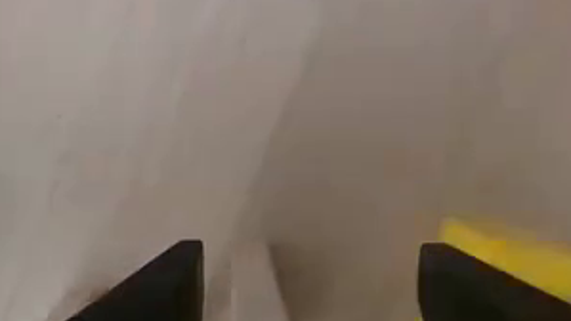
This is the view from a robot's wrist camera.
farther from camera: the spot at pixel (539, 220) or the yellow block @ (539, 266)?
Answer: The spot at pixel (539, 220).
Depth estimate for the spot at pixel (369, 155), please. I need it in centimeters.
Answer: 17.0cm.
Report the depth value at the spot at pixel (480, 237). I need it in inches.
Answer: 6.3in.
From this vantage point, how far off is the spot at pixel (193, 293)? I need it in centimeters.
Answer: 9.2cm.
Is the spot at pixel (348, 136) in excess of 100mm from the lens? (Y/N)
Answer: Y.
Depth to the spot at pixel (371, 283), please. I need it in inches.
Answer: 6.9in.
